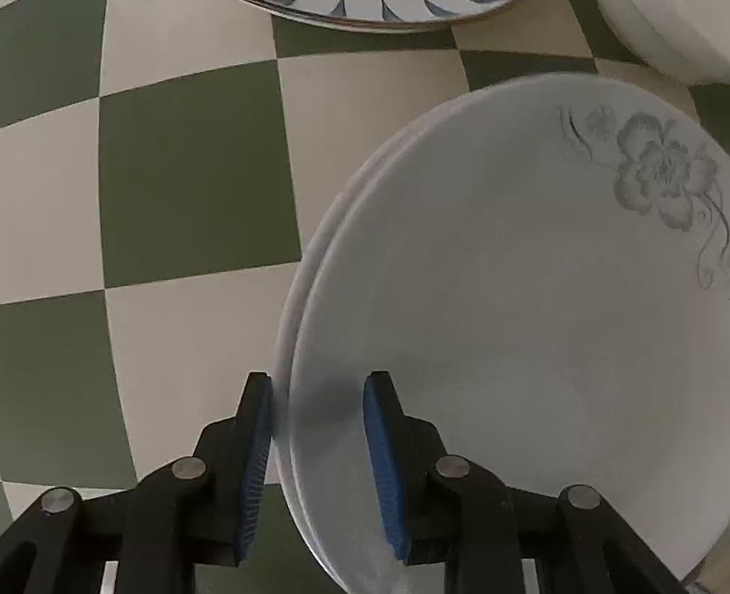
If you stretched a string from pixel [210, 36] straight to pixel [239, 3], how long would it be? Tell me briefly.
The real-world distance between pixel [210, 36] and pixel [239, 3] is approximately 2.0 cm.
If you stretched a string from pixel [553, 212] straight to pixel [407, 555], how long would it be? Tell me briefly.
The real-world distance between pixel [553, 212] and pixel [407, 555] is approximately 11.6 cm.
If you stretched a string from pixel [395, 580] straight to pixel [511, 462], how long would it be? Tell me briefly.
The real-world distance between pixel [395, 580] and pixel [511, 462] is approximately 5.4 cm.
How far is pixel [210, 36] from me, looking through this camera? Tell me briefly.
The depth of pixel [210, 36] is 14.8 cm.
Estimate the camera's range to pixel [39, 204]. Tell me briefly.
Looking through the camera, pixel [39, 204] is about 13.9 cm away.
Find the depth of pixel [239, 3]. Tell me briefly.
The distance between the lens and pixel [239, 3] is 15.0 cm.
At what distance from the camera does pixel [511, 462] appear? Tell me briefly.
From the lens, pixel [511, 462] is about 13.7 cm away.
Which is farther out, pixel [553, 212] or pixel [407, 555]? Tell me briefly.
Comparing how far pixel [553, 212] and pixel [407, 555] are from the camera, the farther is pixel [553, 212].
